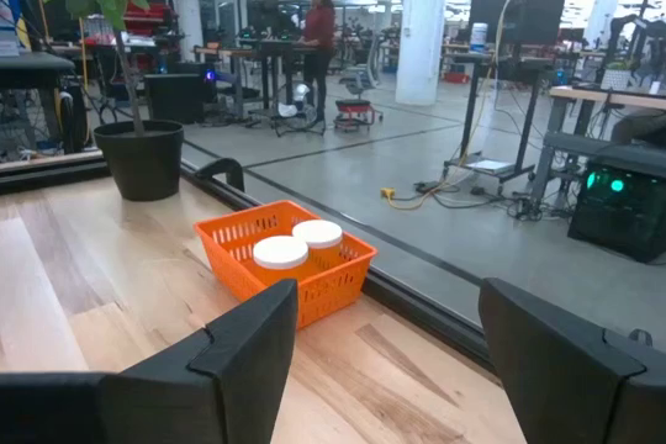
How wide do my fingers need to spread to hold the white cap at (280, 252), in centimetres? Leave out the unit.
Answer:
4.4
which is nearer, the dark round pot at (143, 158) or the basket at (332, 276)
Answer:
basket
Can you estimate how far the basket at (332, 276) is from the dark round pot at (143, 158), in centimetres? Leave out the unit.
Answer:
36.8
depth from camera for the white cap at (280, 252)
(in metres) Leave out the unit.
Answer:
0.329
